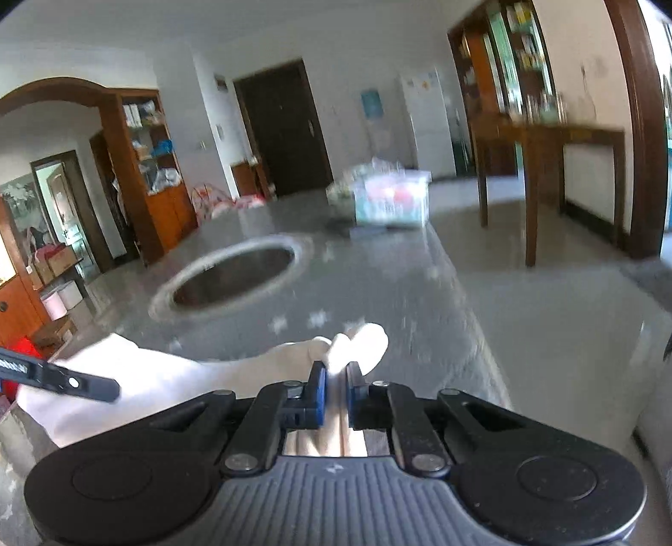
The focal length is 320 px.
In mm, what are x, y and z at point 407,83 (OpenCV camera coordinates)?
(866, -2310, 3292)

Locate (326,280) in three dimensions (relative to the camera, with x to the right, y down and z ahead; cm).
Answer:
(-1.2, 0.9, 41.5)

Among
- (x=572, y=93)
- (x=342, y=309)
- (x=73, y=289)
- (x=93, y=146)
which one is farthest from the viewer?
(x=93, y=146)

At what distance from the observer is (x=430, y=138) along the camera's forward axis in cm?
358.0

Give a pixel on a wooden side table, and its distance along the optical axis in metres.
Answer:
(548, 141), 1.226 metres

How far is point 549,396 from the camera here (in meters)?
0.816

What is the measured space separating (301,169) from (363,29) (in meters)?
2.265

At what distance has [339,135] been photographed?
4107mm

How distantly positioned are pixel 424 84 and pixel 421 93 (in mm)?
133

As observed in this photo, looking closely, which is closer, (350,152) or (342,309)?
(342,309)

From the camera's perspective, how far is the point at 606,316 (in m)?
1.026

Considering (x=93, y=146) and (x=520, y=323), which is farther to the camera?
(x=93, y=146)

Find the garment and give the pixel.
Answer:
(163, 377)

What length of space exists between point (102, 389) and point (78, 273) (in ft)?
14.188

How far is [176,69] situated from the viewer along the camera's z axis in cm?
298.1

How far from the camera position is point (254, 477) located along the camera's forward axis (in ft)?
0.154

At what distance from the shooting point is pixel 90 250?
378.5cm

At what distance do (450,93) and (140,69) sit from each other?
156.60 inches

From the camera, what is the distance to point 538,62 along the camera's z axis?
1870 mm
